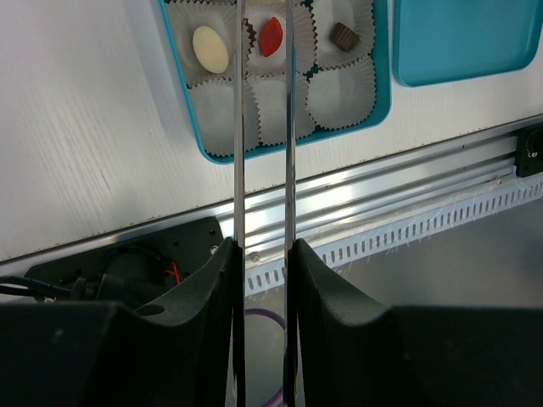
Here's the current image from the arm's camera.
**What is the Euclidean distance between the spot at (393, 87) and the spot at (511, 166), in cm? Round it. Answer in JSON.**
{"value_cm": 23}

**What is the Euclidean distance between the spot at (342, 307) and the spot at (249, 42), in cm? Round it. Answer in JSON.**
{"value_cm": 26}

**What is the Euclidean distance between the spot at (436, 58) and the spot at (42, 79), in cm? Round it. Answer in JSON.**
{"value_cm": 39}

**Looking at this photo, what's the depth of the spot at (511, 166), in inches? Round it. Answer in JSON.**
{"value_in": 18}

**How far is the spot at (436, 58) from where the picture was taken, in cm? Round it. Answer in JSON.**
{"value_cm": 37}

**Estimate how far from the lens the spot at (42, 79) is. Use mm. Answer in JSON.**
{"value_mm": 276}

